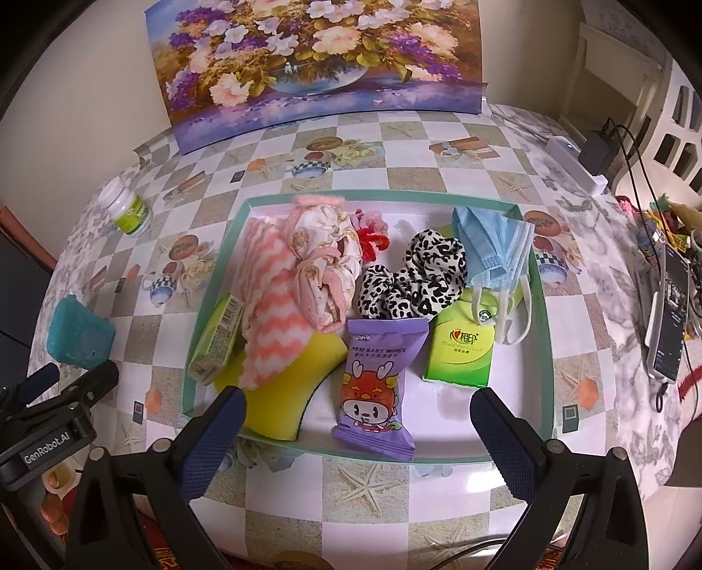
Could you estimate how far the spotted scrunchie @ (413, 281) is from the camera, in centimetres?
19.4
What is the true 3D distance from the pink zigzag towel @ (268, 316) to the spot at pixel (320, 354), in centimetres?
4.4
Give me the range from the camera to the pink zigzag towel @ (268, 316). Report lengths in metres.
0.172
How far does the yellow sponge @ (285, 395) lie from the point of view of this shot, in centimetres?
17.3
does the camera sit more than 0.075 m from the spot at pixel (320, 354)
yep
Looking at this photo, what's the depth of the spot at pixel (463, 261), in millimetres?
177
